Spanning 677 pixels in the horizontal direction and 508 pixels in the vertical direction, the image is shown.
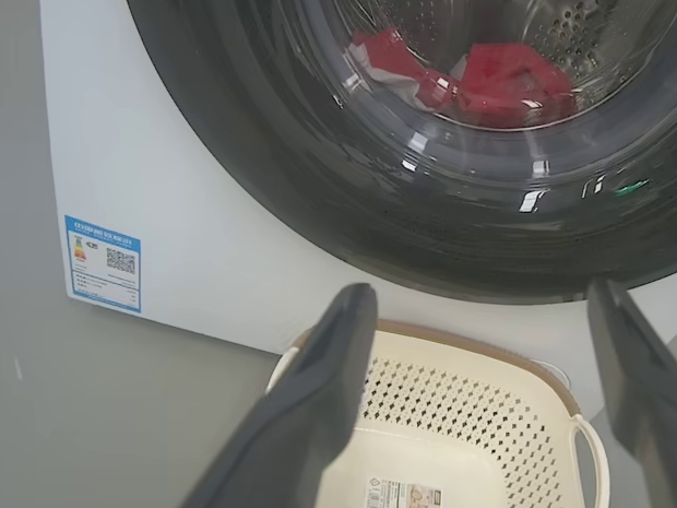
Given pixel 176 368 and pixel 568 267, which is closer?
pixel 568 267

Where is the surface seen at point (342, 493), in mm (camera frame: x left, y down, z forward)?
(-6, 225, 538)

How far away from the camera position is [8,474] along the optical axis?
1.696 ft

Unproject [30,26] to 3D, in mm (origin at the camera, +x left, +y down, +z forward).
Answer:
(481, -362, 945)

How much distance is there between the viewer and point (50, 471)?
0.523 m

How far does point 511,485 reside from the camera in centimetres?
54.9

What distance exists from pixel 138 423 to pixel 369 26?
41.7 centimetres

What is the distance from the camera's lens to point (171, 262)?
0.561m

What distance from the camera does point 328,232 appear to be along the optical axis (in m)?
0.434

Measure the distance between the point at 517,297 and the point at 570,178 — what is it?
4.23 inches

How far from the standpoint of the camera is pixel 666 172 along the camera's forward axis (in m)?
0.338

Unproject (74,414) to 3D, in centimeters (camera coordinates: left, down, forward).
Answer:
(23.1, 14.3, 56.1)

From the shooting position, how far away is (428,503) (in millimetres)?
541

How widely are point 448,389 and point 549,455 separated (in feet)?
0.394

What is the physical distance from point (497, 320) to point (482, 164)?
17.0 centimetres

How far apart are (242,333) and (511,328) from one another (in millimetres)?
280

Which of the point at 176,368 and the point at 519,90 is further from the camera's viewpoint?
the point at 176,368

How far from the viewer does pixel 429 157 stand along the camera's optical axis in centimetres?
42.0

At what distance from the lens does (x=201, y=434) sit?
561mm

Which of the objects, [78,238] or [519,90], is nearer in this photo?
[519,90]

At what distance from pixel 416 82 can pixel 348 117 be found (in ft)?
0.313
